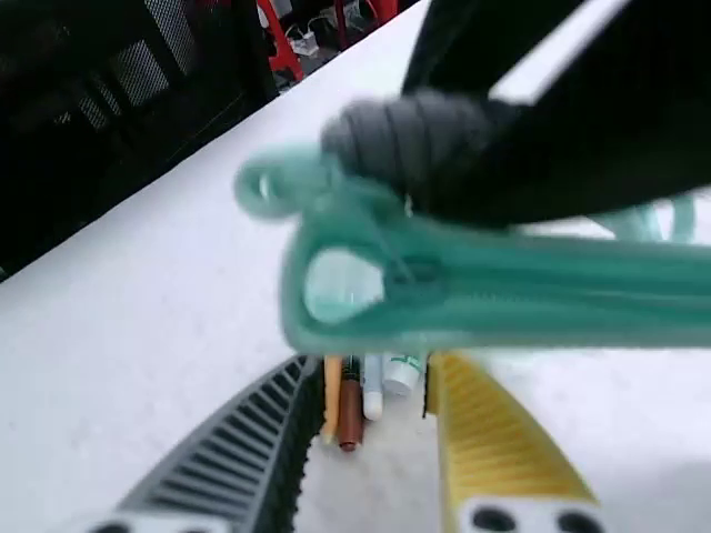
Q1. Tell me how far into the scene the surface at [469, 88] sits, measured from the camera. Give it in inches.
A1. 4.0

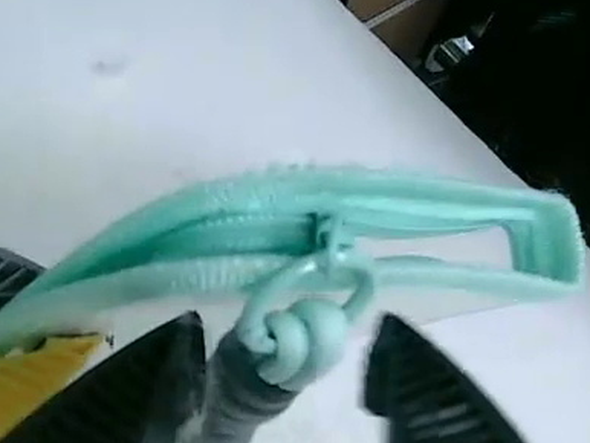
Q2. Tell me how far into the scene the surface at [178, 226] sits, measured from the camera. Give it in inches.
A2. 5.2

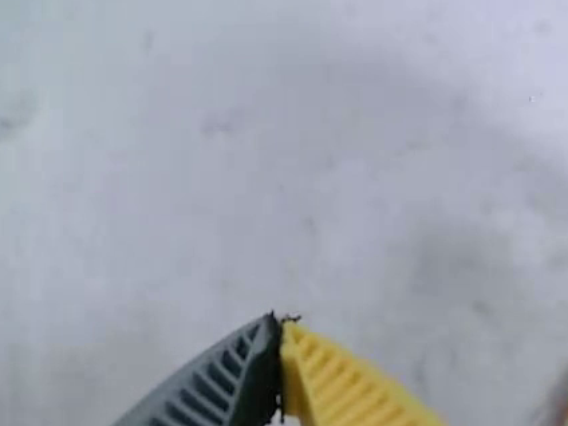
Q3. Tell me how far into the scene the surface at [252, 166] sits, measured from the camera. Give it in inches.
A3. 9.1

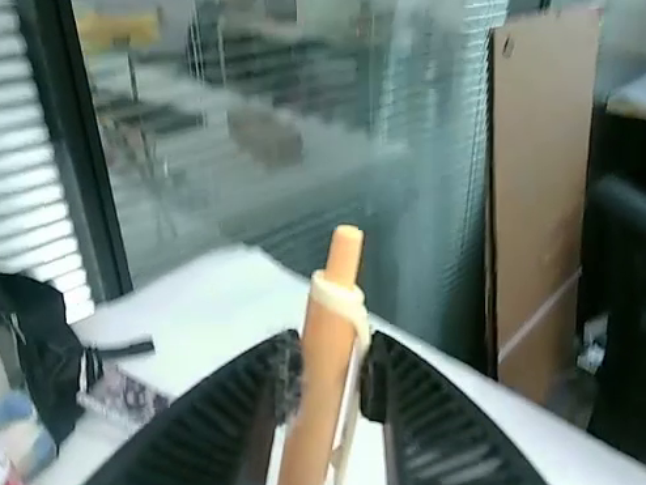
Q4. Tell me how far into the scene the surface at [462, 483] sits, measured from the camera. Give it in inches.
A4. 3.5

